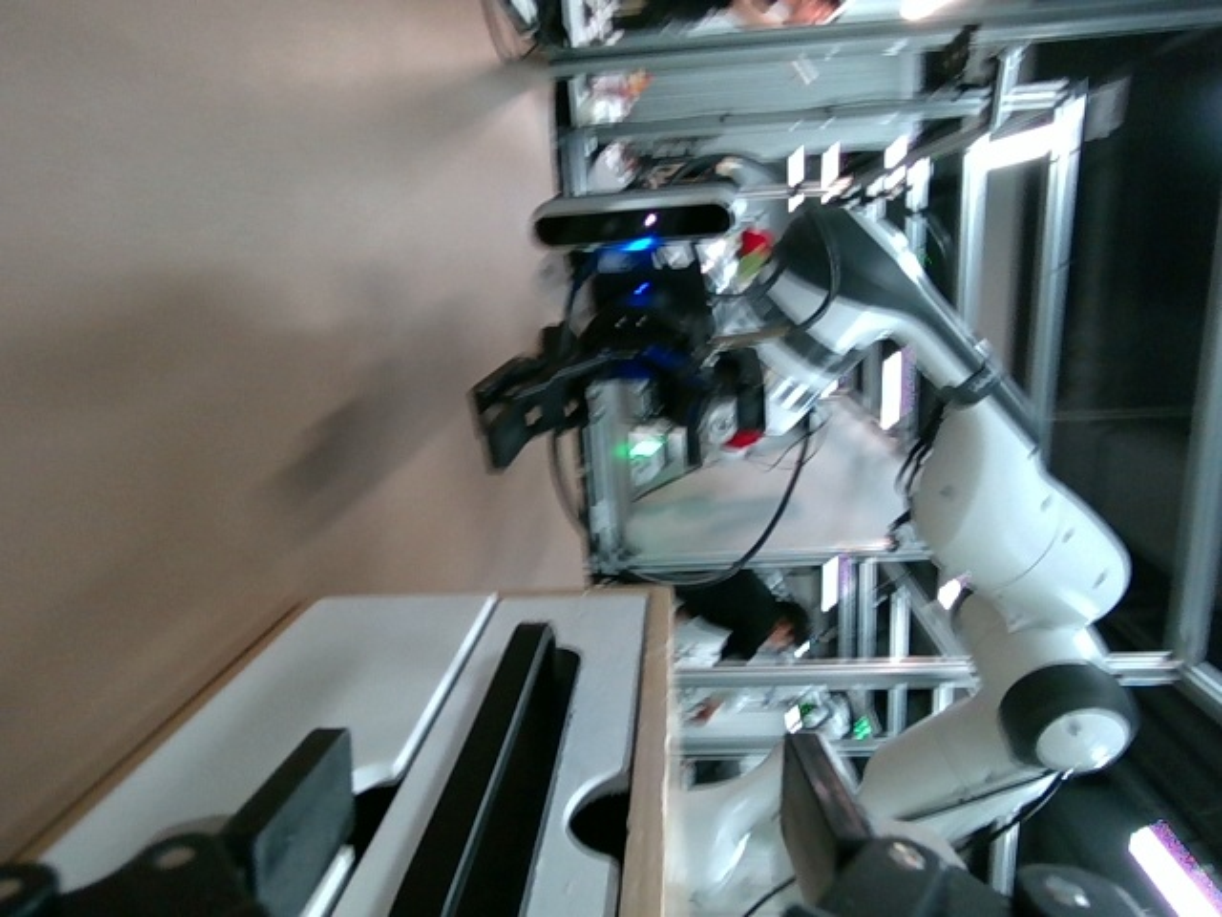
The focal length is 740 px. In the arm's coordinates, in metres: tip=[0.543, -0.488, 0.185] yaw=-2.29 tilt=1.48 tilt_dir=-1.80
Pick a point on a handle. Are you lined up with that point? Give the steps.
Handle: at (489, 765)
Spot straight below the gripper: left of the picture
Gap right in the picture: about 0.052 m
Gap up in the picture: about -0.002 m
Picture right, in the arm's axes = (cos(yaw), sin(yaw)) = (cos(-2.29), sin(-2.29)) = (-0.659, -0.752)
Picture up, in the arm's axes = (-sin(yaw), cos(yaw)) = (0.752, -0.659)
Move = gap right * picture right + gap up * picture up = 0.052 * (-0.659, -0.752) + (-0.002) * (0.752, -0.659) = (-0.036, -0.038) m
Goal = tip + move = (0.543, -0.488) + (-0.036, -0.038) = (0.507, -0.526) m
Distance to move = sqrt((-0.036)^2 + (-0.038)^2) = 0.052 m
Lined up (within 0.02 m)? 0.052 >= 0.02, so no
